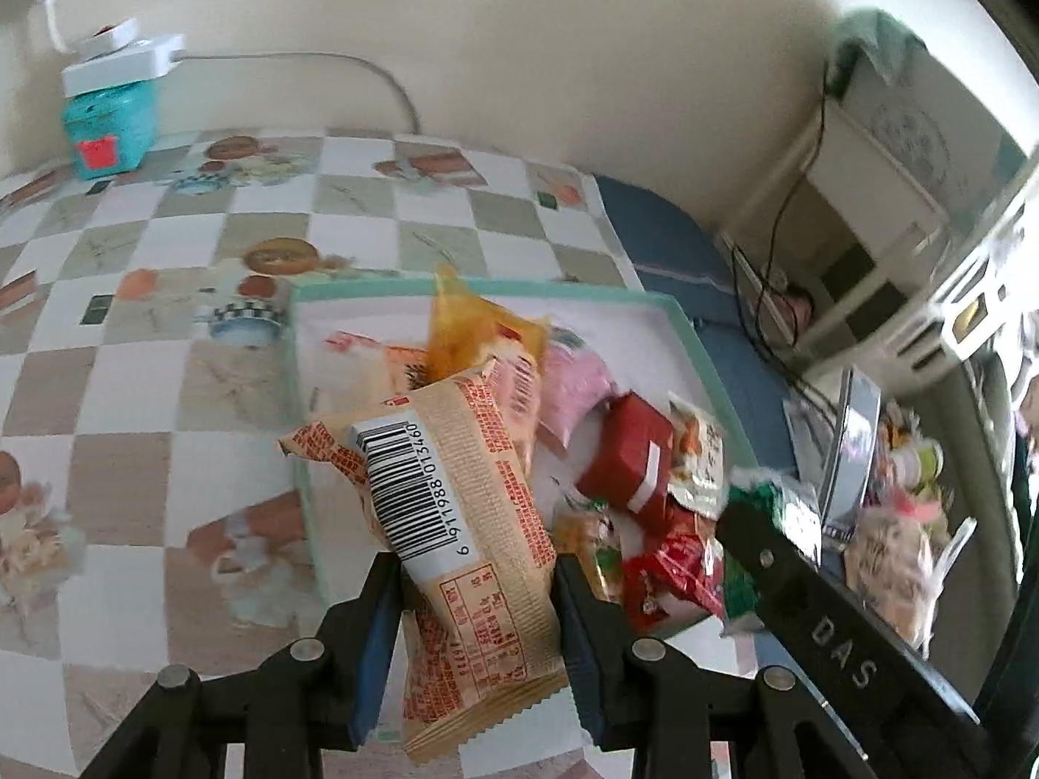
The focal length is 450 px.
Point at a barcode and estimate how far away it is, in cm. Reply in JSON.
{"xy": [410, 510], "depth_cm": 9.8}
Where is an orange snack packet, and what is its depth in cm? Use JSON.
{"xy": [430, 460], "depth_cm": 10.2}
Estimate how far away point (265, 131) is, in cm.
31.6
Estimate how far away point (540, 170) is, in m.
0.391
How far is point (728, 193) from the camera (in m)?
0.480
